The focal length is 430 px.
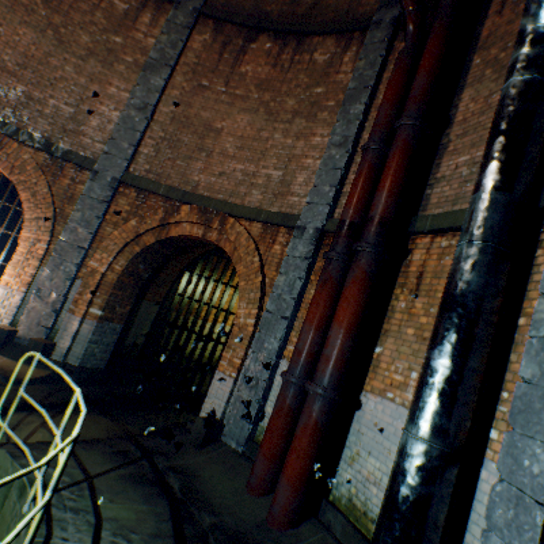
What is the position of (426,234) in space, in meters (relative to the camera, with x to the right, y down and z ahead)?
(2.32, -0.58, 6.27)

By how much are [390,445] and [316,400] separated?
1109 millimetres

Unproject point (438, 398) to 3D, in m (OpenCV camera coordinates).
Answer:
(1.59, 1.18, 4.05)

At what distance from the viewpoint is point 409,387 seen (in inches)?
217

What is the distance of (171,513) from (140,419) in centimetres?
446

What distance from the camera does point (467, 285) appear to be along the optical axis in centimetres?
421

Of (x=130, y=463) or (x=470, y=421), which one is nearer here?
(x=470, y=421)

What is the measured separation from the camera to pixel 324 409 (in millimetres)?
5967

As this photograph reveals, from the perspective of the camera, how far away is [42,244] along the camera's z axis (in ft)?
34.0

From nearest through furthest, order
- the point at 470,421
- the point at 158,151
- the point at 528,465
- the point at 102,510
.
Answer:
the point at 528,465 < the point at 470,421 < the point at 102,510 < the point at 158,151

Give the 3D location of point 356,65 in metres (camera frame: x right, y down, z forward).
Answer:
(1.85, -4.51, 9.11)

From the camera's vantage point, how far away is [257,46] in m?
10.9

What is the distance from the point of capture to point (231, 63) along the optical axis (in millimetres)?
10991

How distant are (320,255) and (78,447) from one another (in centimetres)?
502

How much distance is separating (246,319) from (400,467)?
16.4 feet

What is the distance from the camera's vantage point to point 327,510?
19.4 feet

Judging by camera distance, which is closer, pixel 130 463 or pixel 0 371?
pixel 130 463

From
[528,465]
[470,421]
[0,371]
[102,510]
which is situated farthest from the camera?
[0,371]

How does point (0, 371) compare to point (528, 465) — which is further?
point (0, 371)

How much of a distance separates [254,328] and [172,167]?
4.71m

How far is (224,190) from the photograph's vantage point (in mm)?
10191

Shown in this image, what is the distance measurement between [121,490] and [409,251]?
515 cm

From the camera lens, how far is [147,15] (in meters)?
11.2
